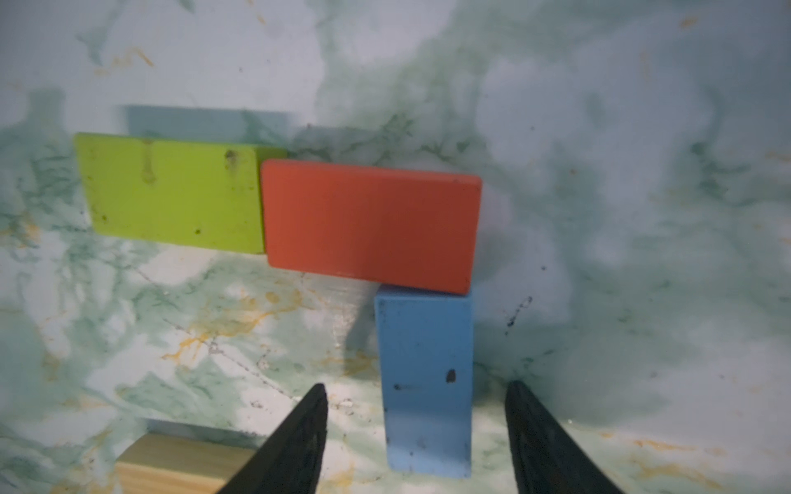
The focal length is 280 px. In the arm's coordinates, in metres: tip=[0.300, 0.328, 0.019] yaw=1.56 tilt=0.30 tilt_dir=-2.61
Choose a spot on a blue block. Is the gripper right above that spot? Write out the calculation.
Blue block: pixel (424, 321)
Going straight down, the gripper lands at: (412, 398)
Error right in the image ≈ 0.005 m
Error up in the image ≈ 0.031 m
Image right, in the arm's axes = (cos(yaw), sin(yaw)) = (cos(1.56), sin(1.56)) = (0.011, 1.000)
Image up, in the arm's axes = (-sin(yaw), cos(yaw)) = (-1.000, 0.011)
Move = error right × image right + error up × image up = 0.005 × (0.011, 1.000) + 0.031 × (-1.000, 0.011) = (-0.031, 0.005) m
Goal = tip + move = (0.300, 0.328) + (-0.031, 0.005) = (0.269, 0.333) m
Distance to move = √((-0.031)² + 0.005²) = 0.031 m
Lined up (within 0.02 m)? 0.031 ≥ 0.02, so no
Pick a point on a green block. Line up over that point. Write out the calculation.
Green block: pixel (166, 191)
Going straight down, the gripper lands at: (412, 398)
Error right in the image ≈ -0.073 m
Error up in the image ≈ 0.065 m
Image right, in the arm's axes = (cos(yaw), sin(yaw)) = (cos(1.56), sin(1.56)) = (0.011, 1.000)
Image up, in the arm's axes = (-sin(yaw), cos(yaw)) = (-1.000, 0.011)
Move = error right × image right + error up × image up = -0.073 × (0.011, 1.000) + 0.065 × (-1.000, 0.011) = (-0.066, -0.072) m
Goal = tip + move = (0.300, 0.328) + (-0.066, -0.072) = (0.234, 0.256) m
Distance to move = √((-0.066)² + (-0.072)²) = 0.098 m
Lined up to begin with (within 0.02 m)? 0.098 ≥ 0.02, so no
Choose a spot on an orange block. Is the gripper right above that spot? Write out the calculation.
Orange block: pixel (383, 225)
Going straight down, the gripper lands at: (412, 398)
Error right in the image ≈ -0.007 m
Error up in the image ≈ 0.057 m
Image right, in the arm's axes = (cos(yaw), sin(yaw)) = (cos(1.56), sin(1.56)) = (0.011, 1.000)
Image up, in the arm's axes = (-sin(yaw), cos(yaw)) = (-1.000, 0.011)
Move = error right × image right + error up × image up = -0.007 × (0.011, 1.000) + 0.057 × (-1.000, 0.011) = (-0.057, -0.006) m
Goal = tip + move = (0.300, 0.328) + (-0.057, -0.006) = (0.243, 0.322) m
Distance to move = √((-0.057)² + (-0.006)²) = 0.057 m
Lined up (within 0.02 m)? 0.057 ≥ 0.02, so no
